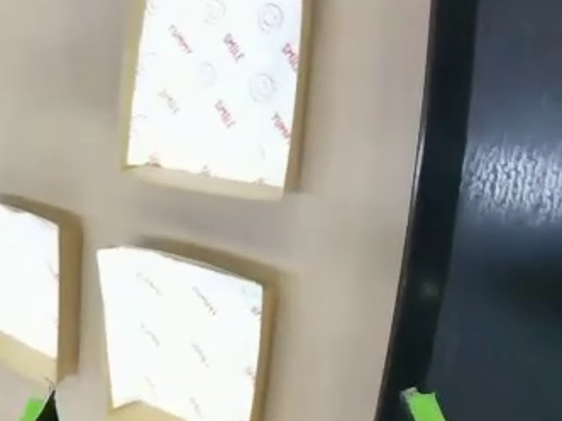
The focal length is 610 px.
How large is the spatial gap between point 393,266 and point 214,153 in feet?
0.455

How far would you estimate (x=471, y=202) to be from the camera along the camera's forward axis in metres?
0.319

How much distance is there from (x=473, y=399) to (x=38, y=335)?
36.6 centimetres

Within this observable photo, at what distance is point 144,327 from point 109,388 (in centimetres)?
6.1

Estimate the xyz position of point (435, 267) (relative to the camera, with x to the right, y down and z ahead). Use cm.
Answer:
(8.5, 3.1, 32.7)

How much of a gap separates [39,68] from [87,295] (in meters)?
0.196

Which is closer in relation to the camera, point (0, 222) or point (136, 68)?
point (136, 68)

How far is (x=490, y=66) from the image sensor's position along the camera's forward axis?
30.7cm

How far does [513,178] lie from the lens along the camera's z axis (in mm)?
307

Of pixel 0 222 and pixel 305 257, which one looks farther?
pixel 0 222

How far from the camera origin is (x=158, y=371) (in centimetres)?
44.6

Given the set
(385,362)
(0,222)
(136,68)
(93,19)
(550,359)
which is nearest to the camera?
(550,359)

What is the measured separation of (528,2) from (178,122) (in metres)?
0.238

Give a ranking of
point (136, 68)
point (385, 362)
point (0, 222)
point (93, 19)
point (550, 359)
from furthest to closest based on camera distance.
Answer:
point (0, 222)
point (93, 19)
point (136, 68)
point (385, 362)
point (550, 359)

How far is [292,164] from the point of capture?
37.0 centimetres

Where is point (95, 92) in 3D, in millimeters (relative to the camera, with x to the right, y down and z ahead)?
(-141, -92, 452)

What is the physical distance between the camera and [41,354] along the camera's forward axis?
19.84 inches

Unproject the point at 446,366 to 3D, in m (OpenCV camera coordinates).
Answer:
(0.095, 0.087, 0.333)

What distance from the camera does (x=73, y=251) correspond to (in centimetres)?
47.0

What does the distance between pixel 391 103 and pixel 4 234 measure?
34.9cm

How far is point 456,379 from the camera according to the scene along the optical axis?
0.331 m

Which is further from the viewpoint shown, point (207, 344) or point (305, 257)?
point (207, 344)

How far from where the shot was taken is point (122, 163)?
1.390 feet
